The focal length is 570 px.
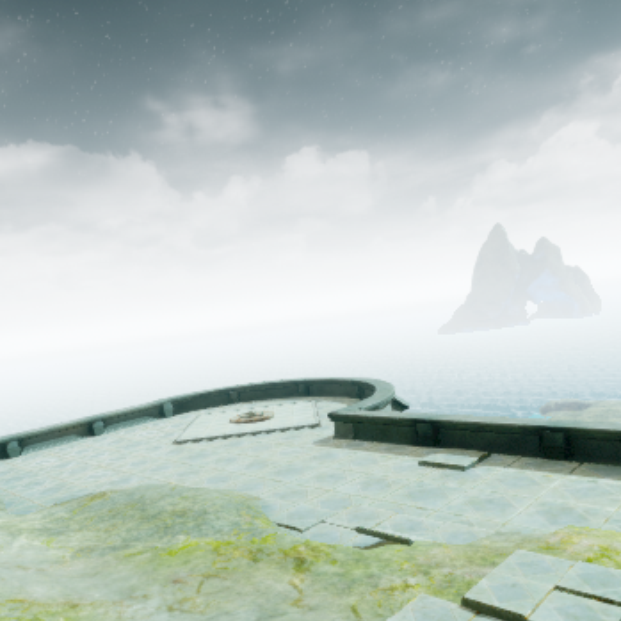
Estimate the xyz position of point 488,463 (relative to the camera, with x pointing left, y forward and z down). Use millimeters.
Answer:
(-4526, 14443, 4080)

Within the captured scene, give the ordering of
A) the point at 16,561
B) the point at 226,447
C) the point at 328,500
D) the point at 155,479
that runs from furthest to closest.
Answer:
the point at 226,447
the point at 155,479
the point at 328,500
the point at 16,561

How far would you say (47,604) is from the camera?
744 centimetres

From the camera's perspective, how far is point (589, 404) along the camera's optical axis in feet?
198

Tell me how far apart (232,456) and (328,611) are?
38.0 ft

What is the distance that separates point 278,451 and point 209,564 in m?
9.43

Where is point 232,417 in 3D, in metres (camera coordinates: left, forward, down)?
(3.56, 24.97, 5.04)

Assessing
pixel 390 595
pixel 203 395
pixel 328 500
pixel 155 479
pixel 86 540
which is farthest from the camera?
pixel 203 395

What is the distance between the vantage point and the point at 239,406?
1116 inches

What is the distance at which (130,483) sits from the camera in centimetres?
1640

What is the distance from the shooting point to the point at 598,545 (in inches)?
321

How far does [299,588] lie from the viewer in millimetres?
7788

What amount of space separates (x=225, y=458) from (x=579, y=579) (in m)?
13.0

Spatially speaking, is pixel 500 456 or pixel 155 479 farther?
pixel 155 479

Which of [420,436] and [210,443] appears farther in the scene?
[210,443]

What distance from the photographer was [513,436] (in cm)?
1497

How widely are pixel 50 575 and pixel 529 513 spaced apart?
8.83 m

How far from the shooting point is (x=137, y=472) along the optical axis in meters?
17.6

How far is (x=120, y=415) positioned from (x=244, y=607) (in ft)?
65.9

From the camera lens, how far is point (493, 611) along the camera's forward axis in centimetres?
638

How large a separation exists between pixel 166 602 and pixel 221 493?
5164mm

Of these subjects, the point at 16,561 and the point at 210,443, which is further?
the point at 210,443

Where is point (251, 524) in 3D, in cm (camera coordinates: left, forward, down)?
(118, 1081, 433)
